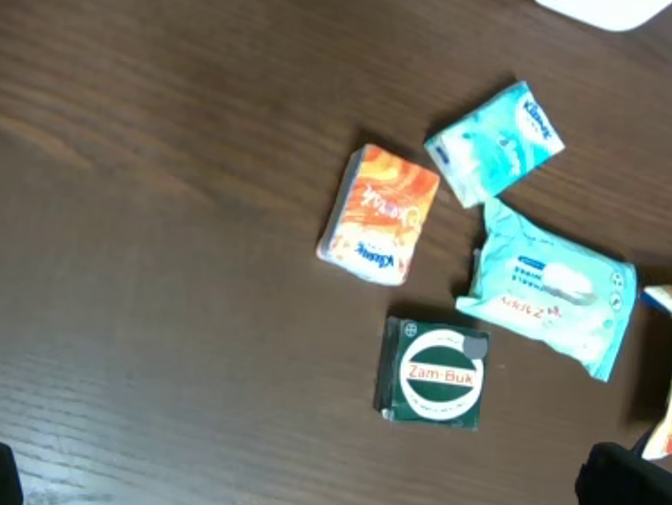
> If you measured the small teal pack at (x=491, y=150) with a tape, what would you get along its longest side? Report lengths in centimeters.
7.6 cm.
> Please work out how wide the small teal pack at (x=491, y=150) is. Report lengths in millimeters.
50 mm.
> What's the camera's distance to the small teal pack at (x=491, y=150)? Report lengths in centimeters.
36.7 cm.
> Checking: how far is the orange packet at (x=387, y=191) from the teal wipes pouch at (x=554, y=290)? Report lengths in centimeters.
12.6 cm.
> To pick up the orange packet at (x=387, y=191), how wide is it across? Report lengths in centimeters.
5.5 cm.
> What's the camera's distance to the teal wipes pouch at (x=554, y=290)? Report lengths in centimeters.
37.0 cm.
